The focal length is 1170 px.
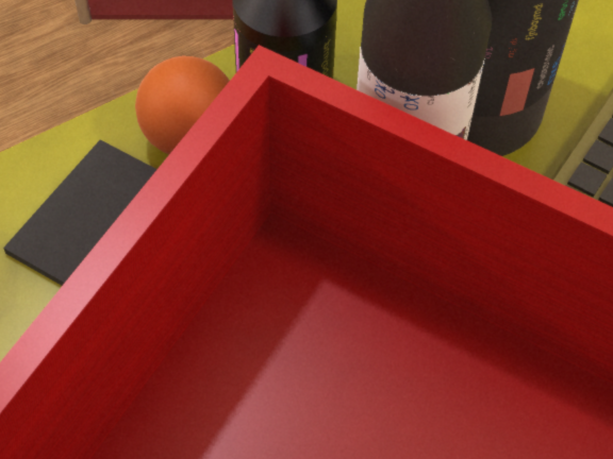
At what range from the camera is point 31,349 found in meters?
0.467

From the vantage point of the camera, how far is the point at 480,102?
629 millimetres

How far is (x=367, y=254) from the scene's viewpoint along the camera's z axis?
62.3cm

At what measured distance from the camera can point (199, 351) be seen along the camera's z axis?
0.599 m

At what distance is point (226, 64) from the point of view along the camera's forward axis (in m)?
0.708

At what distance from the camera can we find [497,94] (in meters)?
0.623

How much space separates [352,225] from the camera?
0.609 metres

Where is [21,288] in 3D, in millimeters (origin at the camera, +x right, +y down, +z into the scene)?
(-151, 31, 620)

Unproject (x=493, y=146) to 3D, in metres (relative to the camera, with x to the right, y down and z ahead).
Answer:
(0.106, -0.047, 0.662)

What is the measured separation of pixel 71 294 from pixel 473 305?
222mm

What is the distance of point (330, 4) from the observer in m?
0.623

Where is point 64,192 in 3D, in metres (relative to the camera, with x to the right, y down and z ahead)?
(-0.134, -0.020, 0.647)

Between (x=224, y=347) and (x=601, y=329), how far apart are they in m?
0.189

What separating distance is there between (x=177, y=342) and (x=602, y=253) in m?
0.220

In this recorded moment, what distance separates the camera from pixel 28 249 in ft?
2.056
